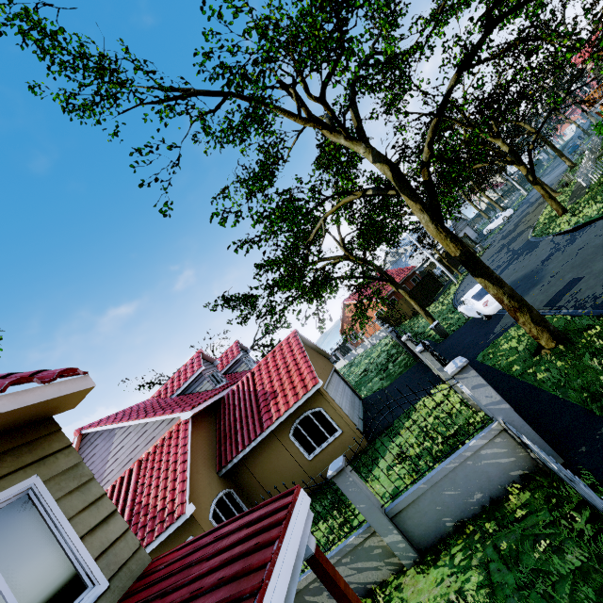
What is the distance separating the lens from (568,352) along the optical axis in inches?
315

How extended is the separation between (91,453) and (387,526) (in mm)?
16015

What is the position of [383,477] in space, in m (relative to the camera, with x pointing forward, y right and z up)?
(9.67, 2.64, -5.64)

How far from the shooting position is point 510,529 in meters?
5.18

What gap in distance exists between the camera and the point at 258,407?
14516 millimetres

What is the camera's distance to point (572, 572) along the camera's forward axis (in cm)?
402

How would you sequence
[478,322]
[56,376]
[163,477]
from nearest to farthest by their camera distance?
[56,376] < [163,477] < [478,322]

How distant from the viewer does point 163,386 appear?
776 inches

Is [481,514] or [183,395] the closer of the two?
[481,514]

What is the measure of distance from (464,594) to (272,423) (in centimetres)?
914

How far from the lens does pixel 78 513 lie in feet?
11.1

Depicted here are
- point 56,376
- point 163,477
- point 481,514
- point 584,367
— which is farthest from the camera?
point 163,477

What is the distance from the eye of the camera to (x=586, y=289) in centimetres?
1030

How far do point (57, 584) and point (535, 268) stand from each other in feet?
66.7

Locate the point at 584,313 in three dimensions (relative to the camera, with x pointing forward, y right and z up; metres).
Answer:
(9.27, 8.71, -0.36)

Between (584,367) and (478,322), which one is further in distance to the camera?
(478,322)

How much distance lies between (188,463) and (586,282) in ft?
54.3

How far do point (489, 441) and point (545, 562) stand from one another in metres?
1.85

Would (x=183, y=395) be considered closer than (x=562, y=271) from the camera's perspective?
No

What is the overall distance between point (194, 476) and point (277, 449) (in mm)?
3561

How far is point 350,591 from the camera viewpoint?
2.97m

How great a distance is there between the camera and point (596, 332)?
7.97m

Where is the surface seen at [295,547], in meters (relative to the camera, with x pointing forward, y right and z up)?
(2.56, -0.05, -2.10)
